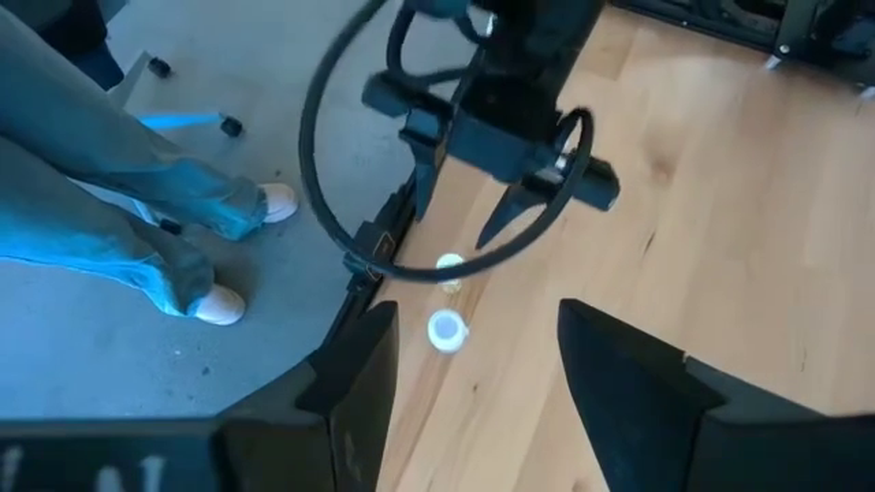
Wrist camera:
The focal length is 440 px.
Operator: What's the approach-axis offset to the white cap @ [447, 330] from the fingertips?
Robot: 23.0 cm along the approach axis.
